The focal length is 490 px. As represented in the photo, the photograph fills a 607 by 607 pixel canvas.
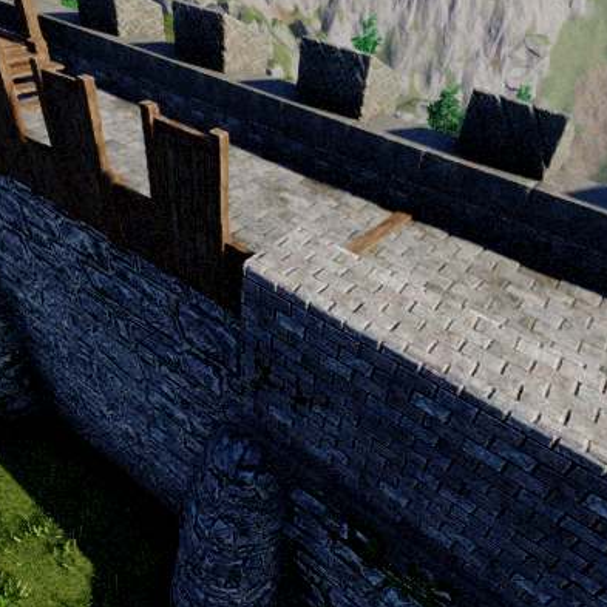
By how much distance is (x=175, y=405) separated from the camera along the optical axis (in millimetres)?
8838

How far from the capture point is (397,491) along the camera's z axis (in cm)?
522

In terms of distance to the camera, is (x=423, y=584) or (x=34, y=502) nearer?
(x=423, y=584)

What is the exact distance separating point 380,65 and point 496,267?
3.66 metres

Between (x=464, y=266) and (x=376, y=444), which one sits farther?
(x=464, y=266)

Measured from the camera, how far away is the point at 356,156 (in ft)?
27.0

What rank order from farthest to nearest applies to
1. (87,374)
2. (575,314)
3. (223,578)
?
(87,374)
(223,578)
(575,314)

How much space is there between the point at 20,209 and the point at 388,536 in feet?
26.1

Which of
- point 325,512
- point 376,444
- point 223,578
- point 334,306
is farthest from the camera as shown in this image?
point 223,578

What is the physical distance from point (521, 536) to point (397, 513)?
139cm

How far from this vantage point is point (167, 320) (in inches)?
294

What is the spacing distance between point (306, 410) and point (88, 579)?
8253 mm

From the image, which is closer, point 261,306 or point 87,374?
point 261,306

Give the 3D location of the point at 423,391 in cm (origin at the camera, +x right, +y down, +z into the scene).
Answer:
(105, 77, 427)

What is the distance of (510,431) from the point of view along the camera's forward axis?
12.8 ft

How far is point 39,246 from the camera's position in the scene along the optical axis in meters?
8.99

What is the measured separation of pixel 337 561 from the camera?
26.2 ft

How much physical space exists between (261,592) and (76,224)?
713cm

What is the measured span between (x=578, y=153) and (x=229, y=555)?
87247mm

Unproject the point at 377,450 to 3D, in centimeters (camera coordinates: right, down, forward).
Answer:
(77, 153, 508)

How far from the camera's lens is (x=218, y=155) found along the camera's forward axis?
4965 mm

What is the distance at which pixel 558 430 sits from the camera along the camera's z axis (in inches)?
146

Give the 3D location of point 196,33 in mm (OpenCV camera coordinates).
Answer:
(-1981, -5004, 9331)
